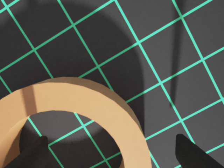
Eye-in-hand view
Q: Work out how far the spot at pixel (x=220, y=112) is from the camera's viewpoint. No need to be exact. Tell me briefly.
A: I'd estimate 116 millimetres.
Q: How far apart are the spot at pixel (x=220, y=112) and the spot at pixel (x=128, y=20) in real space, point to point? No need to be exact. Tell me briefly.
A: Somewhere around 88 millimetres.
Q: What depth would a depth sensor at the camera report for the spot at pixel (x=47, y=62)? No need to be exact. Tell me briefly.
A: About 113 millimetres.
